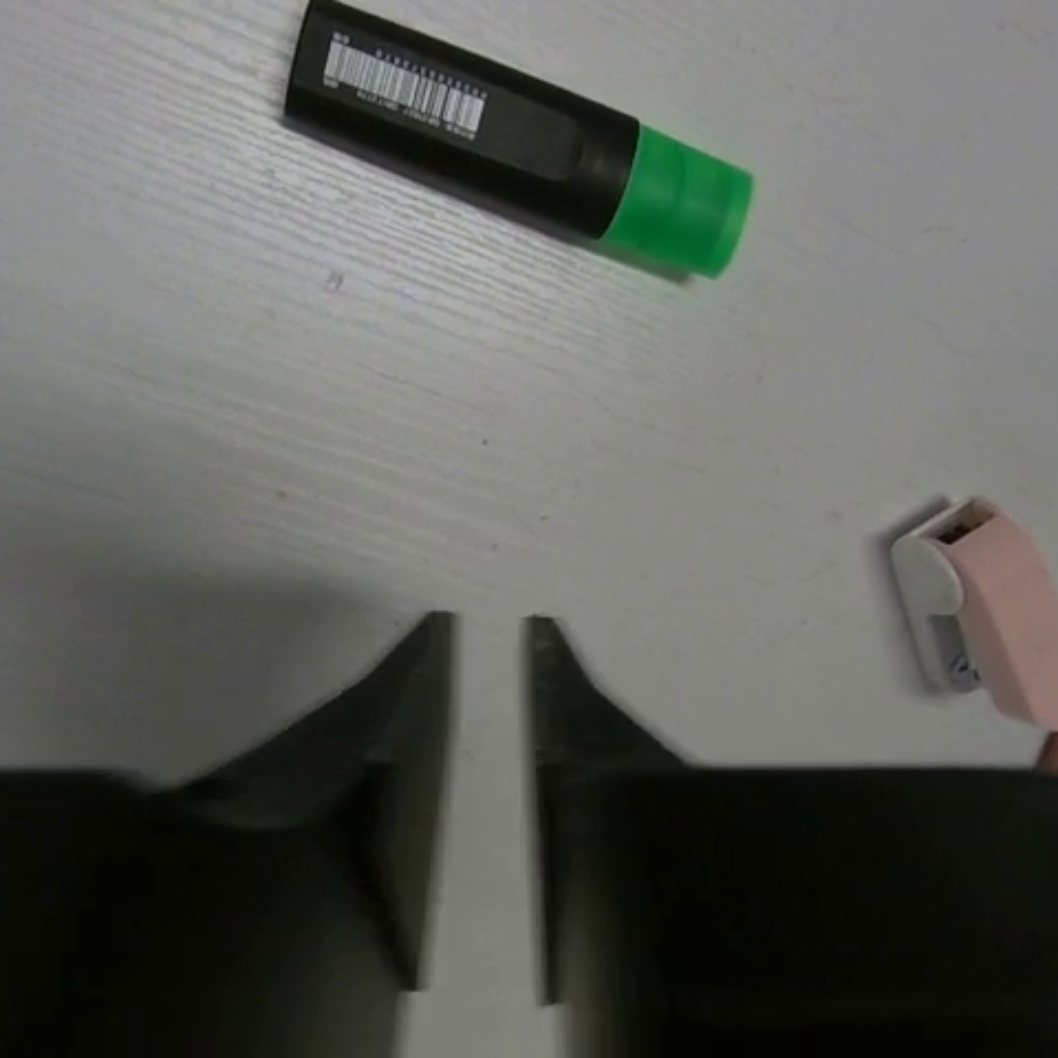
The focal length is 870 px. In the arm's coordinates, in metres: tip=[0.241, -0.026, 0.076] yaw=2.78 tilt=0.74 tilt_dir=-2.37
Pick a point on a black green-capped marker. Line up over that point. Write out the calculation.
Black green-capped marker: at (516, 137)
Where the gripper would land: (401, 547)
Offset right in the image ≈ 0.023 m
Offset up in the image ≈ 0.091 m
Image right, in the arm's axes = (cos(yaw), sin(yaw)) = (cos(2.78), sin(2.78)) = (-0.935, 0.354)
Image up, in the arm's axes = (-sin(yaw), cos(yaw)) = (-0.354, -0.935)
Move = offset right × image right + offset up × image up = 0.023 × (-0.935, 0.354) + 0.091 × (-0.354, -0.935) = (-0.054, -0.077) m
Goal = tip + move = (0.241, -0.026) + (-0.054, -0.077) = (0.187, -0.103) m
Distance to move = √((-0.054)² + (-0.077)²) = 0.094 m
Lined up to begin with (within 0.02 m)? 0.094 ≥ 0.02, so no
